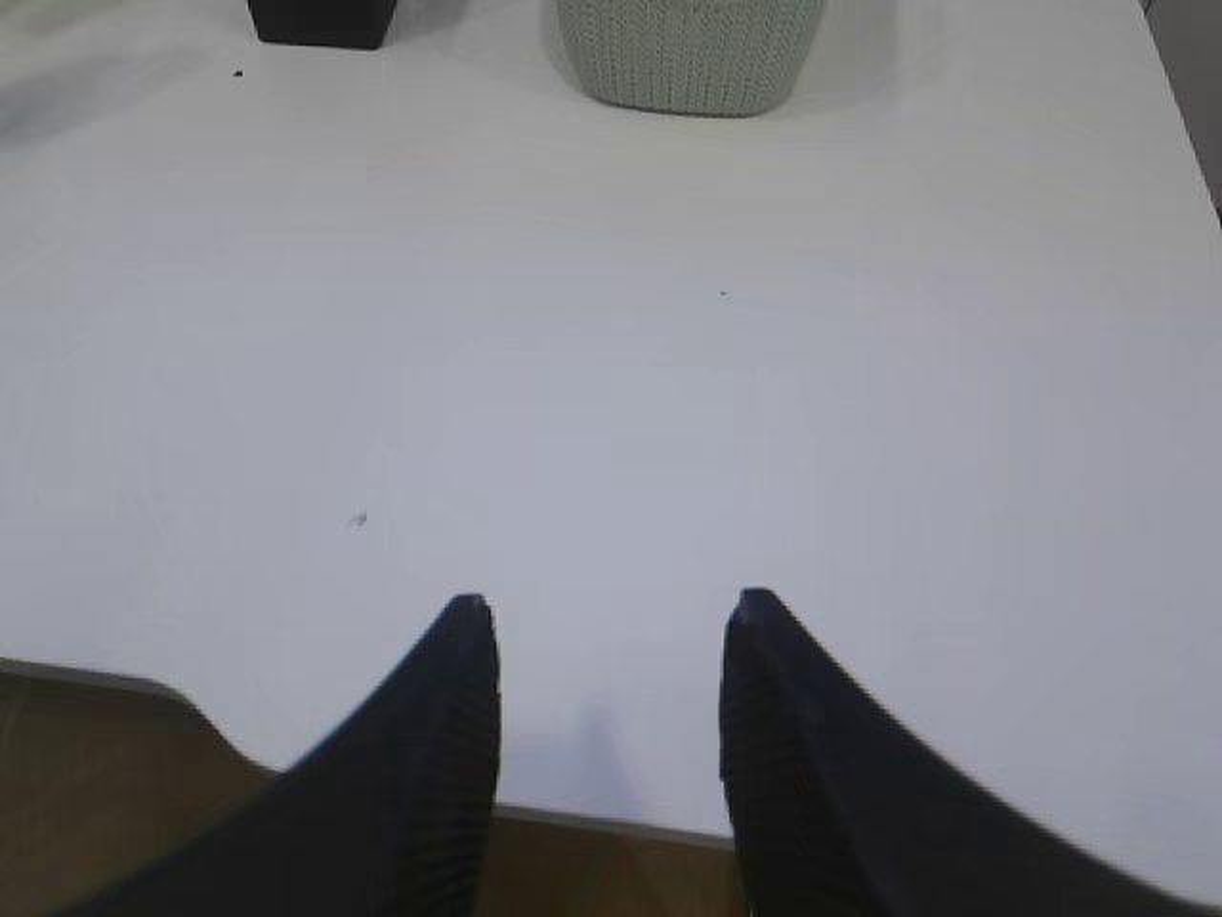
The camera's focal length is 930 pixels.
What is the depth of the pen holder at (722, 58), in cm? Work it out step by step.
Actual size ~ 12.5 cm
Edges: (571, 58), (804, 58)
Size in pixels = 804 - 571 = 233 px
Distance from the camera = focal length * actual size / size in pixels = 930 * 12.5 / 233 = 49.9 cm
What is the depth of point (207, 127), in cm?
51.3
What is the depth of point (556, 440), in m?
0.399
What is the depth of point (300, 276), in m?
0.451
